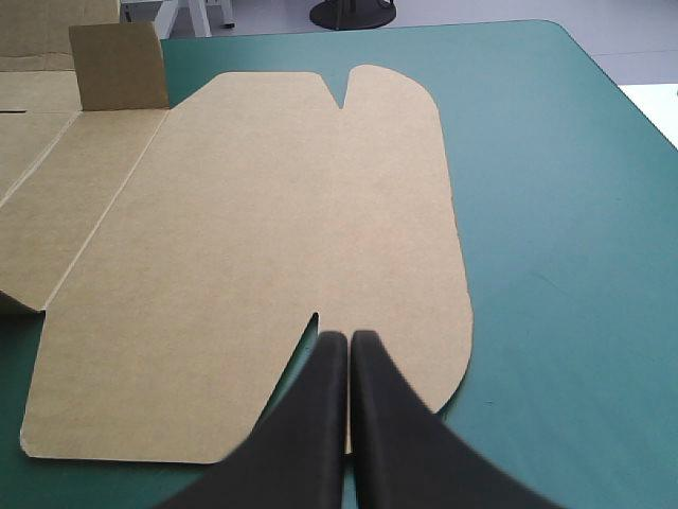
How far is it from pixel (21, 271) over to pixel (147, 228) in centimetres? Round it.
9 cm
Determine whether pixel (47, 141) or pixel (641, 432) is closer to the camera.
Pixel (641, 432)
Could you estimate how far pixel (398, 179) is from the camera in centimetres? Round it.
45 cm
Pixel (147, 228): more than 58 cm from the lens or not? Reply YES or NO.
NO
